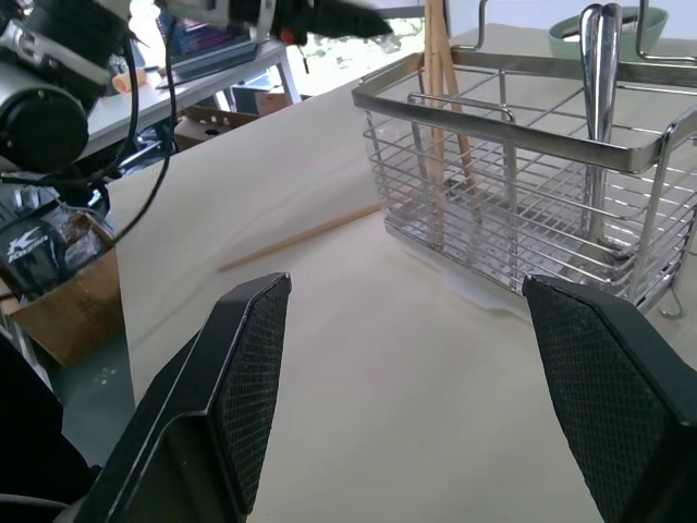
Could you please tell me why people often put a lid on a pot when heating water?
A lid keeps the heat in, so the water boils sooner.
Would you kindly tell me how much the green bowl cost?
Sorry, the photo can't show its price.
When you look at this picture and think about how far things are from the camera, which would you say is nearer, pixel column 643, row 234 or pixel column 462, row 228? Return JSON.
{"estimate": "pixel column 643, row 234"}
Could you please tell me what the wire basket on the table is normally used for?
It is normally used for holding and draining items such as utensils or dishes.
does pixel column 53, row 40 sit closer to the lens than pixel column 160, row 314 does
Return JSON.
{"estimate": true}
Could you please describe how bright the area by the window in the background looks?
It looks very bright and washed out, as strong daylight is coming in.
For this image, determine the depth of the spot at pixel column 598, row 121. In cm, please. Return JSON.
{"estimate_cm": 23.7}
